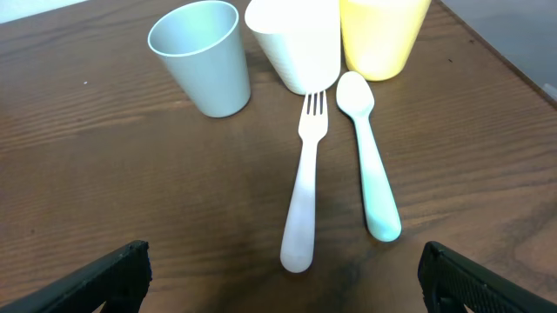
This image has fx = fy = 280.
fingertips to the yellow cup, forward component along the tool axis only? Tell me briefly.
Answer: The yellow cup is 17.1 centimetres ahead.
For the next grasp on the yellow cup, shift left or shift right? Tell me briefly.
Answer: I'm going with right.
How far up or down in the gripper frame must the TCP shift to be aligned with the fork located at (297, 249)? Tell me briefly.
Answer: Shift 6.5 centimetres down.
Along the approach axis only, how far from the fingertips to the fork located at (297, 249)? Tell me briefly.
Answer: The fork: 7.1 centimetres.
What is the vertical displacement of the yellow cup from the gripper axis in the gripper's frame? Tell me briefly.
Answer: Around 7.0 centimetres up, I think.
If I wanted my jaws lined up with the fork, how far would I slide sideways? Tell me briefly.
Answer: For the fork: 1.2 centimetres to the right.
